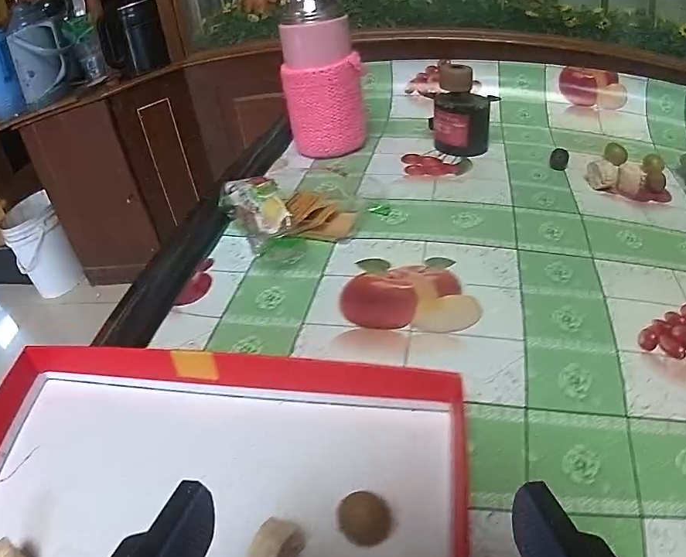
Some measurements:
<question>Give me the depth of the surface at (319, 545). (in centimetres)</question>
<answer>17.7 centimetres.</answer>
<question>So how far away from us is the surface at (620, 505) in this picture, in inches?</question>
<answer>6.9 inches.</answer>
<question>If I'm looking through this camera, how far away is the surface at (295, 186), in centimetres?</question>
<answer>44.5 centimetres.</answer>
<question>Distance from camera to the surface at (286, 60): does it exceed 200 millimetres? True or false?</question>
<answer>True.</answer>
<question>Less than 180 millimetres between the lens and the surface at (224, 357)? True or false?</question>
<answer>False.</answer>
